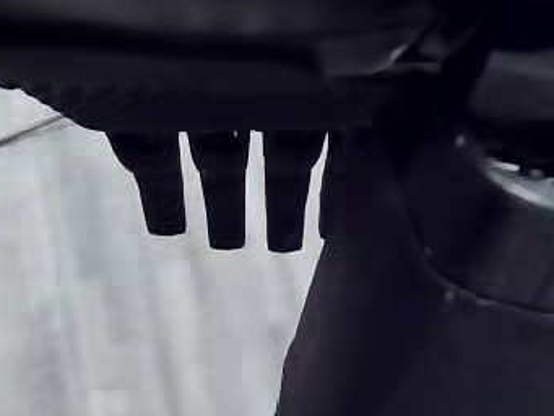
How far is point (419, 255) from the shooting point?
0.194 ft

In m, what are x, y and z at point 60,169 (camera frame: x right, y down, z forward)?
(-0.258, -0.044, 0.615)

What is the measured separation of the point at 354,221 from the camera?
0.07m

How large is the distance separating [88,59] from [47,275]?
1.873 ft

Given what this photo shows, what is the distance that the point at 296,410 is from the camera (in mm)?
79

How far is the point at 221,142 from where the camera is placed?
0.378ft

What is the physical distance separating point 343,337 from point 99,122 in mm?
49

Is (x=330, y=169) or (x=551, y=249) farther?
(x=330, y=169)

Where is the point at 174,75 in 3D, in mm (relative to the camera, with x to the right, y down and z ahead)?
(-12, -16, 63)

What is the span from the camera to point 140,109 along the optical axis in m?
0.07

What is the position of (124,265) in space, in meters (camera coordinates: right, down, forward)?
(-0.184, 0.070, 0.601)

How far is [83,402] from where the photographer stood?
1.764ft

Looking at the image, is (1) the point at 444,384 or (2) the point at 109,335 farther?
(2) the point at 109,335

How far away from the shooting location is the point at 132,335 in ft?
1.89

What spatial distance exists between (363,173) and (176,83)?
0.03 m

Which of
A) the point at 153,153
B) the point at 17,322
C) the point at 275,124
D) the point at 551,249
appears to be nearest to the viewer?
the point at 551,249

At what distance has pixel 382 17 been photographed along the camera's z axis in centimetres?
5.2

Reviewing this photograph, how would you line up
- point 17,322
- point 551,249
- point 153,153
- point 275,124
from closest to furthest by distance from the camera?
point 551,249 → point 275,124 → point 153,153 → point 17,322

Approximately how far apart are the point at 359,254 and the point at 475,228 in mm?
17

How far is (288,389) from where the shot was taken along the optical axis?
0.08 meters

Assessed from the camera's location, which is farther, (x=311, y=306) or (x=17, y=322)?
(x=17, y=322)

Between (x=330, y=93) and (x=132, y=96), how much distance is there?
0.086ft
